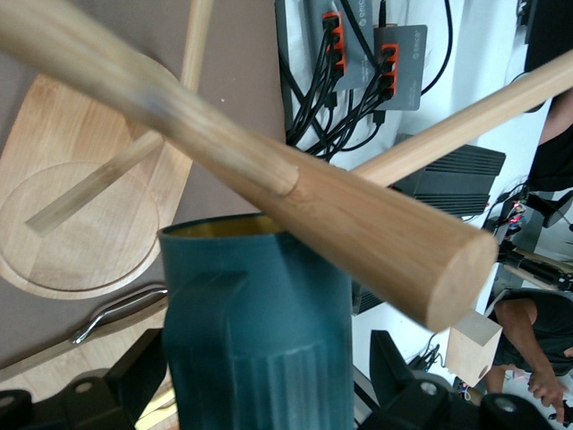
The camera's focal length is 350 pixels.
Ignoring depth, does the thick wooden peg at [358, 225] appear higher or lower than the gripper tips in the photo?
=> Higher
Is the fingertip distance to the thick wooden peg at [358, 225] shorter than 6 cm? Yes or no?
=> No
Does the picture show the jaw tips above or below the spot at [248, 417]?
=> Above
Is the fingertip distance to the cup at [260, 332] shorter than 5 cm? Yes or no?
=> No
